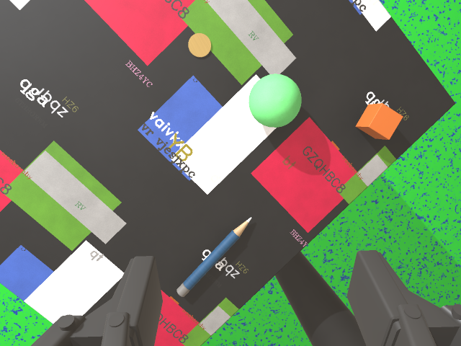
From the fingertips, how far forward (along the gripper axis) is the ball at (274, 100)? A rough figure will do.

Estimated 23 cm.

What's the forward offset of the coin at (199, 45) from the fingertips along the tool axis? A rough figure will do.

29 cm or so.

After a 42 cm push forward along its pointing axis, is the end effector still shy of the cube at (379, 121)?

no

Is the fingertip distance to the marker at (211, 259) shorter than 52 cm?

yes

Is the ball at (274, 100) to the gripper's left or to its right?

My answer: right.

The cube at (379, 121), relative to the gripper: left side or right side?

That's right.

